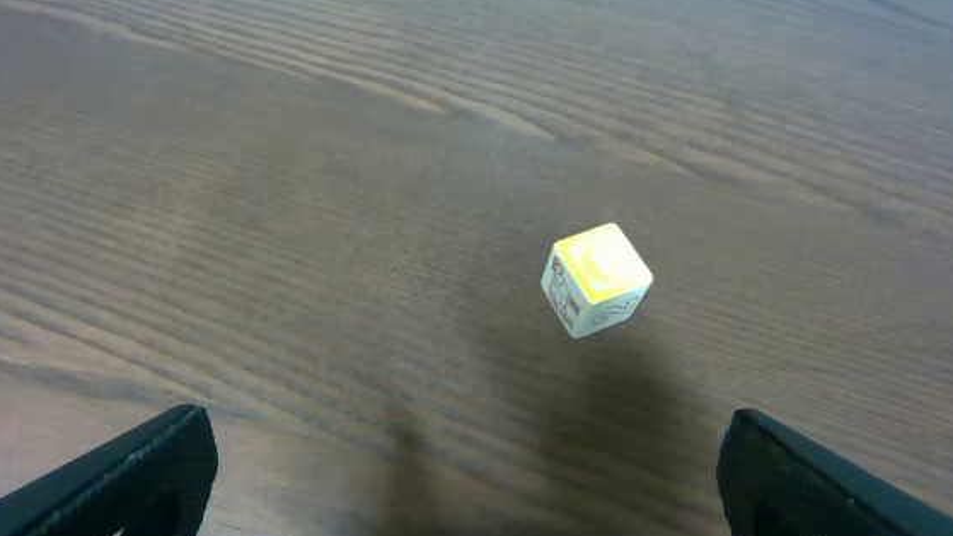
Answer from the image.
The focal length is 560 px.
Compared to 22mm, is the block @ (x=597, y=277) wider?
Answer:
yes
What depth does the camera see the block @ (x=597, y=277) at? Roughly is fine. Answer in a sentence.
Answer:
The camera is 208mm from the block @ (x=597, y=277).
